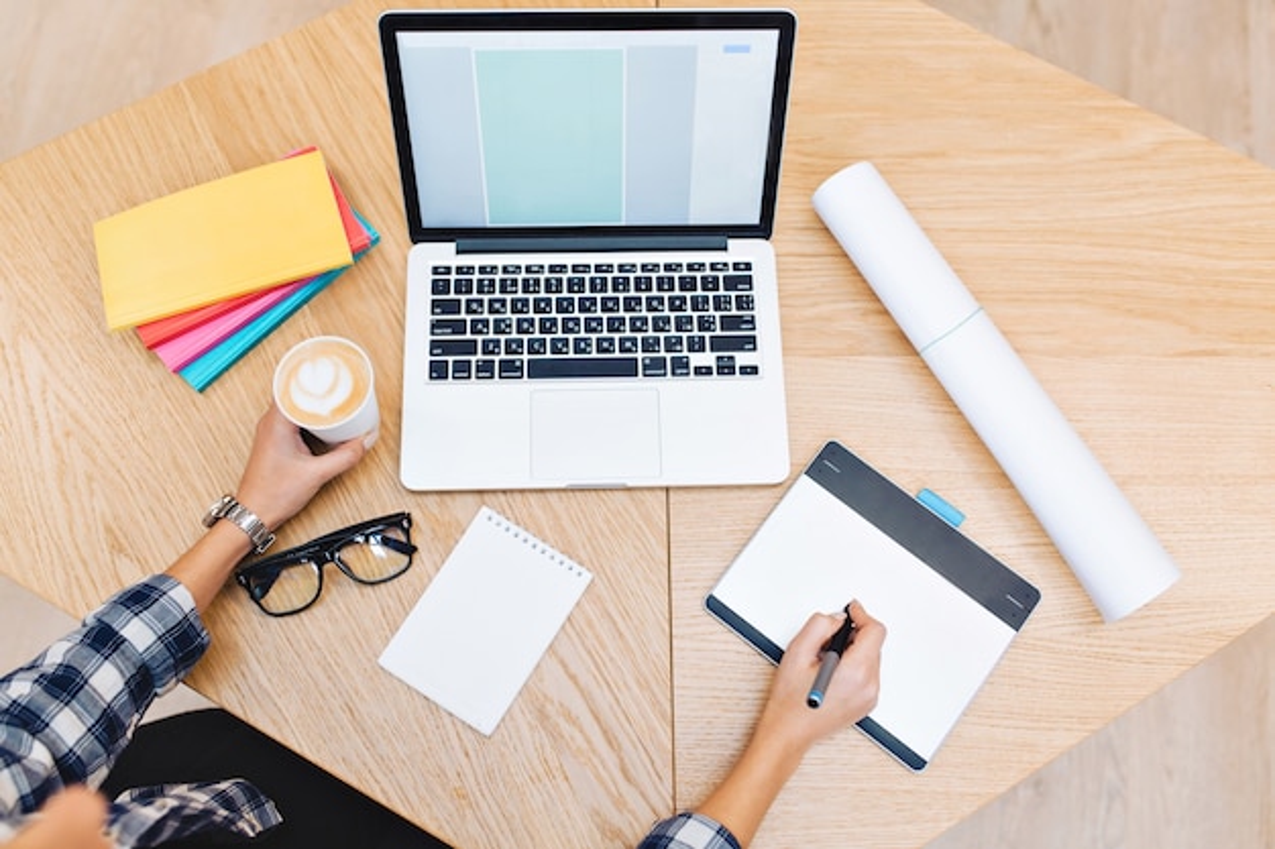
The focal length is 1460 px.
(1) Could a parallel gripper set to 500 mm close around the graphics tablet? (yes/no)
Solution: yes
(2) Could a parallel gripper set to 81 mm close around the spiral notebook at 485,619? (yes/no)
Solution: no
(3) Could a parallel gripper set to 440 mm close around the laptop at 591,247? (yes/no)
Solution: yes
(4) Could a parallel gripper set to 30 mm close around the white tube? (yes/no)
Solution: no
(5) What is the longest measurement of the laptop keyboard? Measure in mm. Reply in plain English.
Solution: A ruler laid along the laptop keyboard would read about 263 mm.
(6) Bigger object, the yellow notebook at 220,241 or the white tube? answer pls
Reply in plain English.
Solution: Of the two objects, the yellow notebook at 220,241 and the white tube, the larger is the white tube.
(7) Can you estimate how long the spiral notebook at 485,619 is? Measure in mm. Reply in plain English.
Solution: The estimated length of the spiral notebook at 485,619 is 149 mm.
